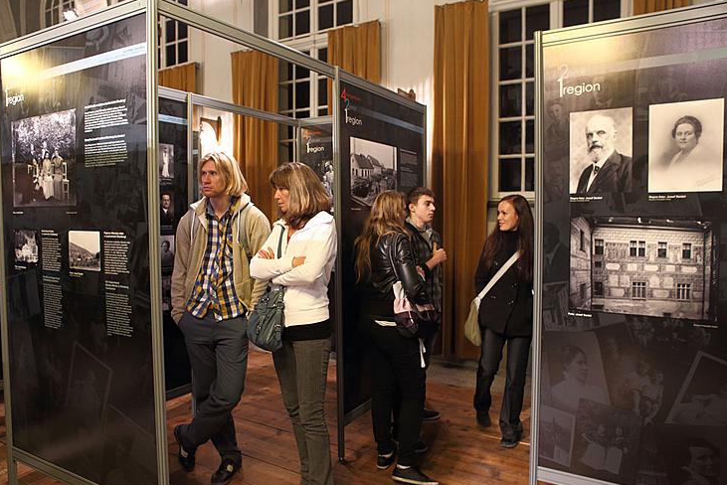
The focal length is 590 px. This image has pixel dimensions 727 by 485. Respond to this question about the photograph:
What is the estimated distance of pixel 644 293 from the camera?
252cm

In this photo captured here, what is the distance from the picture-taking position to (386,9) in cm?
625

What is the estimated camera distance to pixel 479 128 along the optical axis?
18.6ft

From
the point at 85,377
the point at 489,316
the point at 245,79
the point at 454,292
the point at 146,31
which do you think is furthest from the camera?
the point at 245,79

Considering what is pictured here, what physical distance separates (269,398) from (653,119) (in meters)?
3.66

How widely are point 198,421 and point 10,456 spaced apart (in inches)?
45.4

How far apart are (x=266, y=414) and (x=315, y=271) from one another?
2267 mm

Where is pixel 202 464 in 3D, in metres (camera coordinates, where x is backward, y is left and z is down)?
(-3.58, 0.98, 1.35)

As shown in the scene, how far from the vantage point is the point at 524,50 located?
5700 mm

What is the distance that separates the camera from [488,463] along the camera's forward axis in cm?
358

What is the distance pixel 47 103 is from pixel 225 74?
5033 mm

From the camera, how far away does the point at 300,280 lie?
2.66 m

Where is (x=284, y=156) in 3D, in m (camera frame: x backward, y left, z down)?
(-7.35, 0.98, -1.07)

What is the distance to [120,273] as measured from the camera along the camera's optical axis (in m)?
2.63

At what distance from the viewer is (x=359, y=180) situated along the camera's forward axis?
12.2 feet

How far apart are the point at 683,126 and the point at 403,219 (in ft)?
4.72

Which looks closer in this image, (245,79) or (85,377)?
(85,377)

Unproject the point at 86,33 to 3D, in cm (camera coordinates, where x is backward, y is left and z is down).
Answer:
(-267, 126, -95)

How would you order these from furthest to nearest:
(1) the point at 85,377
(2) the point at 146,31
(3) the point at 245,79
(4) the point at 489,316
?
(3) the point at 245,79 → (4) the point at 489,316 → (1) the point at 85,377 → (2) the point at 146,31

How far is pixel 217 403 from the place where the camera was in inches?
117

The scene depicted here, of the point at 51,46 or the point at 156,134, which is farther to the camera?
the point at 51,46

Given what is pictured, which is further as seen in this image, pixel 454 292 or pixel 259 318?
pixel 454 292

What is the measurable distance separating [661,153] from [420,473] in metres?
2.06
